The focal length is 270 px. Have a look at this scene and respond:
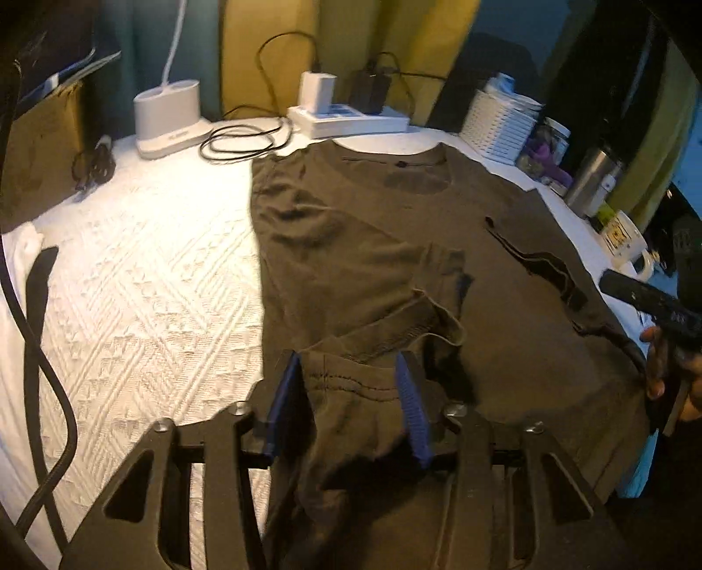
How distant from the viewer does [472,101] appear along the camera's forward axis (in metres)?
0.380

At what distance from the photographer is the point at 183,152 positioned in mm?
241

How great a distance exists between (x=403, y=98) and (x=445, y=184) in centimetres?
21.6

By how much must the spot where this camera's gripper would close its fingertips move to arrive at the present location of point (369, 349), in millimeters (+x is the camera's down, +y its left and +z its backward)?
(-2, -11, -15)

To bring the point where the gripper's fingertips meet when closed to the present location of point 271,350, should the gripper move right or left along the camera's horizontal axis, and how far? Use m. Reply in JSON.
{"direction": "left", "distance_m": 0.041}

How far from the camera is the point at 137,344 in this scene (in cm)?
12.1

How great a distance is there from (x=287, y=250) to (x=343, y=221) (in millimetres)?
61

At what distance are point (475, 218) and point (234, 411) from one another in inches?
11.09

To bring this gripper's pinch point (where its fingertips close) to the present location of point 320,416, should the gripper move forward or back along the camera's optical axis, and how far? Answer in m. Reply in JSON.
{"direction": "back", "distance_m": 0.020}

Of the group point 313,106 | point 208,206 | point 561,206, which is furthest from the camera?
point 561,206

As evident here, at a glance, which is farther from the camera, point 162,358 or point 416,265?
point 416,265

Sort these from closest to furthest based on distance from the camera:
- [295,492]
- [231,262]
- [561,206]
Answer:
1. [295,492]
2. [231,262]
3. [561,206]

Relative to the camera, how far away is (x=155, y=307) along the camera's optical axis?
0.137 m

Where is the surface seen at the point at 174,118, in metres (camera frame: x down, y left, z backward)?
(-0.217, 0.223, -0.237)

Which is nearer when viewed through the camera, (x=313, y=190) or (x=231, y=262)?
(x=231, y=262)

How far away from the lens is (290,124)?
0.319 meters

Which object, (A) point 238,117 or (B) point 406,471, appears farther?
(A) point 238,117

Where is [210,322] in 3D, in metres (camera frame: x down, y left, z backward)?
(0.020, 0.082, -0.142)

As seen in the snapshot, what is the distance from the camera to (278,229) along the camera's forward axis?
6.71 inches

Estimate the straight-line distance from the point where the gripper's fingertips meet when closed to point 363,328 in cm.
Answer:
2.7

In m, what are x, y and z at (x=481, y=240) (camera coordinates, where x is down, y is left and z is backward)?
(-0.048, -0.131, -0.242)

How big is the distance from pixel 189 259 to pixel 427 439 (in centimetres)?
17.7

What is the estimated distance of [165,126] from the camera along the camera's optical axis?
0.235 meters

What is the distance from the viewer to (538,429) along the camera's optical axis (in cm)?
6.0

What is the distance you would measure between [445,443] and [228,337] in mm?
123

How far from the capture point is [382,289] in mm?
181

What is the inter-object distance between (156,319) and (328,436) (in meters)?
0.122
